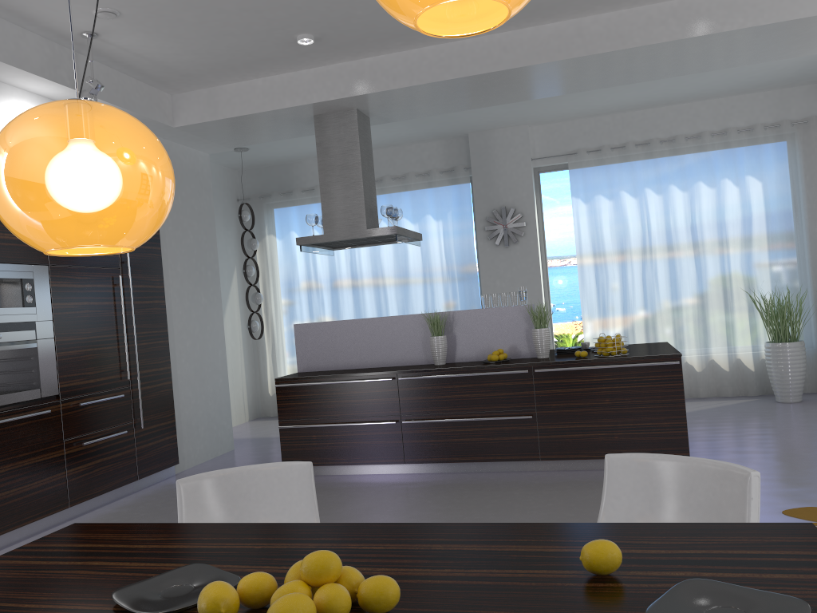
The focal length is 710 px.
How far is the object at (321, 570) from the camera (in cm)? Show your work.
Endpoints: (300, 568), (342, 568)
Real size ≈ 8.1 cm
Size in the image = 342 - 300 = 42 px
Distance from the camera = focal length × real size / size in the image = 710 × 8.1 / 42 = 136.9 cm
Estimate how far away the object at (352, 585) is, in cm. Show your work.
Endpoints: (362, 573), (352, 603)
Real size ≈ 6.1 cm
Size in the image = √((362 - 352)² + (603 - 573)²) = 32 px
Distance from the camera = focal length × real size / size in the image = 710 × 6.1 / 32 = 135.3 cm
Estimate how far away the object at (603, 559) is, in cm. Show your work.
Endpoints: (579, 557), (622, 557)
Real size ≈ 8.6 cm
Size in the image = 622 - 579 = 43 px
Distance from the camera = focal length × real size / size in the image = 710 × 8.6 / 43 = 142.0 cm
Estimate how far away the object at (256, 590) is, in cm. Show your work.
Endpoints: (236, 587), (277, 587)
Real size ≈ 8.2 cm
Size in the image = 277 - 236 = 41 px
Distance from the camera = focal length × real size / size in the image = 710 × 8.2 / 41 = 142.0 cm
